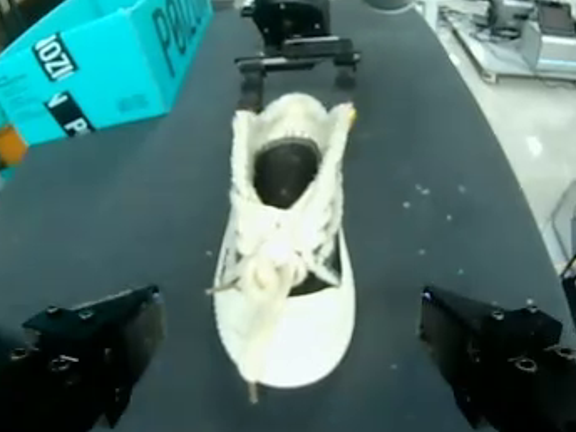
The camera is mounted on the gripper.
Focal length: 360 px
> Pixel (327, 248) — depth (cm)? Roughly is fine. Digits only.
22
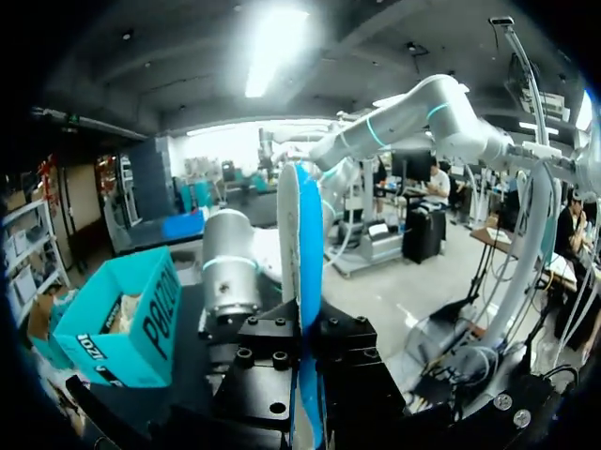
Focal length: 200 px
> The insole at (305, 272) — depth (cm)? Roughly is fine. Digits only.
9
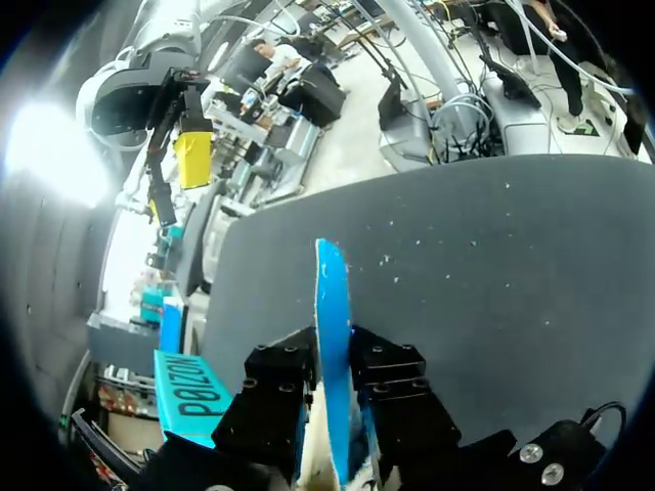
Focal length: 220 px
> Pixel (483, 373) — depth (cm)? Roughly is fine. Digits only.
12
